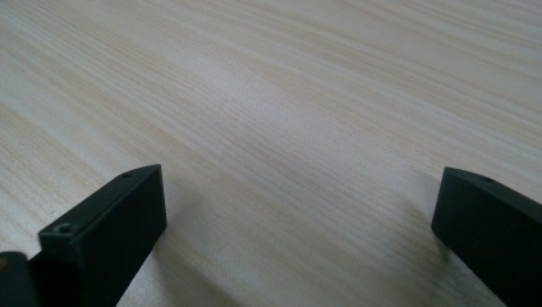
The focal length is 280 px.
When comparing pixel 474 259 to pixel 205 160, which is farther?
pixel 205 160

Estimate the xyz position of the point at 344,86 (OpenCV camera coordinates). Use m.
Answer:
(0.034, -0.030, 0.126)

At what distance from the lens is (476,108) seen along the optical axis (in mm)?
120

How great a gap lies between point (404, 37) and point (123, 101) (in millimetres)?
139

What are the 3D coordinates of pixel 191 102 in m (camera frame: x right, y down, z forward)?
(-0.035, -0.022, 0.122)

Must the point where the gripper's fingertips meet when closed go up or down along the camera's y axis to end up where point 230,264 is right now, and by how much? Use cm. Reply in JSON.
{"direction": "down", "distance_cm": 3.1}

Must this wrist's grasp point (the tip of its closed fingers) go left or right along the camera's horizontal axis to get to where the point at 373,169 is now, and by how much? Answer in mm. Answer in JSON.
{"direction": "right", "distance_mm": 31}

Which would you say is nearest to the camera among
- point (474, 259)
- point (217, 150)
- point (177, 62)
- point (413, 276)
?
point (474, 259)

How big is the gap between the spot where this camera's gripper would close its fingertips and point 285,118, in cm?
2.2

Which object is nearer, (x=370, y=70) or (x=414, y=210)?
(x=414, y=210)

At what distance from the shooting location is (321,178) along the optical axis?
0.349 feet

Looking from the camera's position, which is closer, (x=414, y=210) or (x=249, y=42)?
(x=414, y=210)

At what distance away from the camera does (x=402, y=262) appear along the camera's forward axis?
0.306ft

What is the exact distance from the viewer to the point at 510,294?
0.06m

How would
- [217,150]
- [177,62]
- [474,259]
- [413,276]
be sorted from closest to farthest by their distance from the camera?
1. [474,259]
2. [413,276]
3. [217,150]
4. [177,62]

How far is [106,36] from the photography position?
142 millimetres

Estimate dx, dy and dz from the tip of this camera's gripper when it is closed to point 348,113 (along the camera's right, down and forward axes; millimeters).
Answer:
(25, -24, 7)

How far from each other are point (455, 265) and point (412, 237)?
16mm

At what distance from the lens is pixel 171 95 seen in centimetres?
12.4

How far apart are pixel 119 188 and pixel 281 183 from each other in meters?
0.06

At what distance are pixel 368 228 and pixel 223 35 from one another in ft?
0.37

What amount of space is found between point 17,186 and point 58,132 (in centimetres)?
2.5

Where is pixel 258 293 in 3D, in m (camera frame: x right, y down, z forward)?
(-0.004, 0.045, 0.090)

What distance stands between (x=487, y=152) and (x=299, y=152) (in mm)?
75

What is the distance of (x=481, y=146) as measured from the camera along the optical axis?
0.367ft

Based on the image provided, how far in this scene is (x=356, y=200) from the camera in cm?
10.3

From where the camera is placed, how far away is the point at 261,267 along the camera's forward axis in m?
0.09
